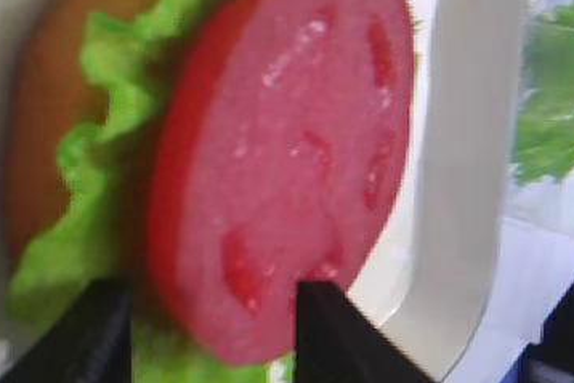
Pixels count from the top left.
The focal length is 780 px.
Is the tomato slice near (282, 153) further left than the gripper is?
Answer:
no
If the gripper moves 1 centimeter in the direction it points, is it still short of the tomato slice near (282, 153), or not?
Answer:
yes
